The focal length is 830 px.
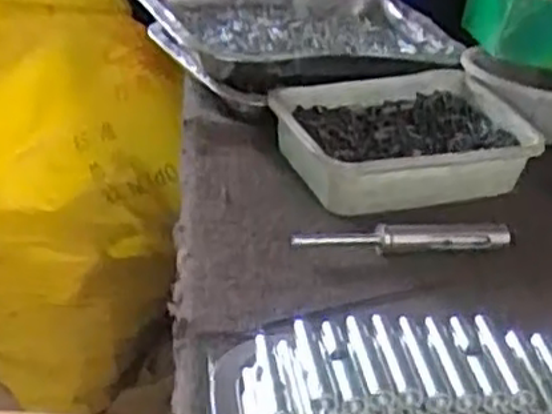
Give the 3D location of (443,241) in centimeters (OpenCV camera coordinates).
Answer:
(10.8, 2.2, 53.4)

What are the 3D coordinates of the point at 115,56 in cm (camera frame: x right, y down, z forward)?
(-22.3, -20.8, 116.1)

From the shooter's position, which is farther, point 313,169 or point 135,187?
point 135,187

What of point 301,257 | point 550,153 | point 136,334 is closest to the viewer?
point 301,257

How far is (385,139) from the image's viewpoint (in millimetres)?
623

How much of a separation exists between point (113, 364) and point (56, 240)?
195mm

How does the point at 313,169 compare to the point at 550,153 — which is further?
the point at 550,153

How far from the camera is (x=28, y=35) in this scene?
3.567ft

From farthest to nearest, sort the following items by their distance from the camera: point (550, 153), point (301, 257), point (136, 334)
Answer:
point (136, 334) → point (550, 153) → point (301, 257)

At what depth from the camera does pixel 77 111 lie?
116.4 centimetres

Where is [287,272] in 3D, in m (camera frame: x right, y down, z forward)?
(0.007, 0.040, 0.504)

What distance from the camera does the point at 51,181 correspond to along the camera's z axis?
1.164m

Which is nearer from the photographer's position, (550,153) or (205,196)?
(205,196)

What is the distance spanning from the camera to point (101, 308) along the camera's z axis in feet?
3.791

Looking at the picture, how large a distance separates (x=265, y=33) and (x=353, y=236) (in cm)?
26.7

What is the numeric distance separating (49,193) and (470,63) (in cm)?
67.4

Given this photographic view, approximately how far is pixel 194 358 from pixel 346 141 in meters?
0.243

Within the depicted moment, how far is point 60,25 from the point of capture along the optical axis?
111.4 cm

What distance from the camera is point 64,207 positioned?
3.815ft

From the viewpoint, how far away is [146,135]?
121.6cm

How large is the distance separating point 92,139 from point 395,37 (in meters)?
0.543

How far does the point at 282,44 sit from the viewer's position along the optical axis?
0.752 meters

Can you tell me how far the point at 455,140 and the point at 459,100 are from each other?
58mm
